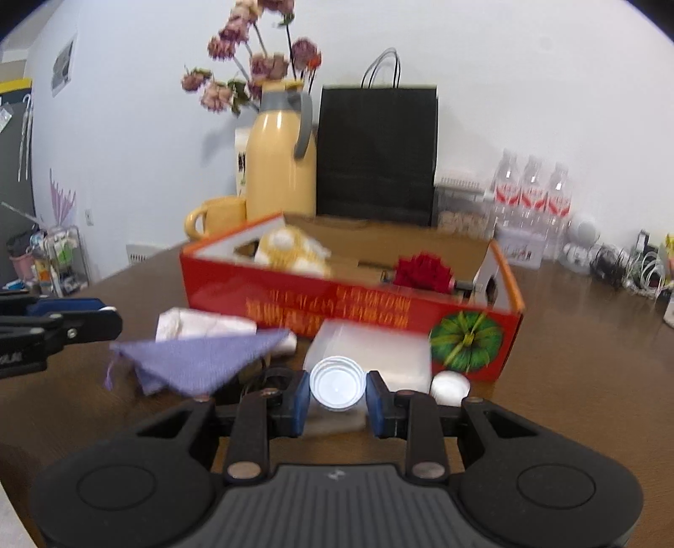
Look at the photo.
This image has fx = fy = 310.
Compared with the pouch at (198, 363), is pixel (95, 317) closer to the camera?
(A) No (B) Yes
(B)
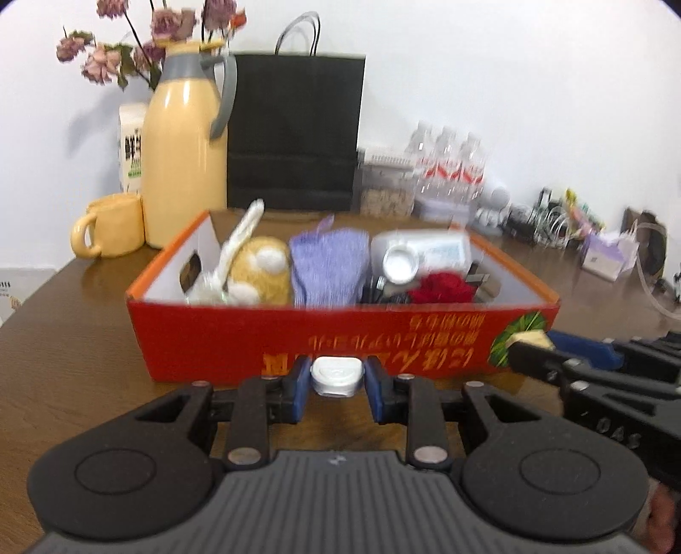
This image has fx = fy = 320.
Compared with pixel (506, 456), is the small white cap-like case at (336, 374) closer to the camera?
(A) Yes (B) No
(B)
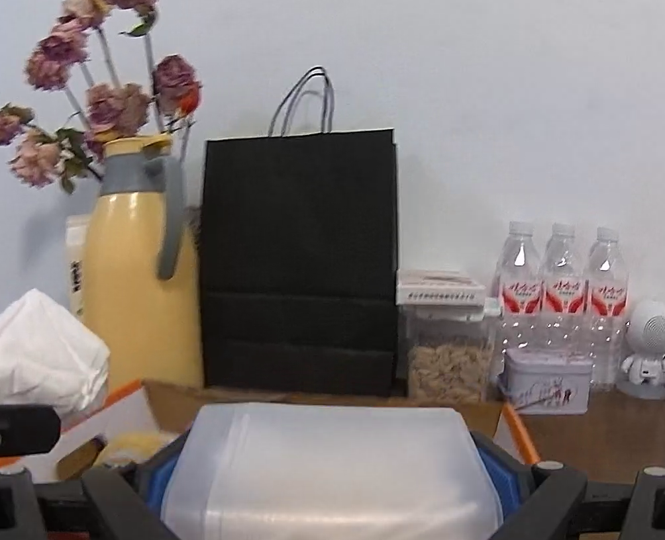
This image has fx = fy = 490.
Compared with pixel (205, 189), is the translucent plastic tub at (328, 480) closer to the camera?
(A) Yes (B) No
(A)
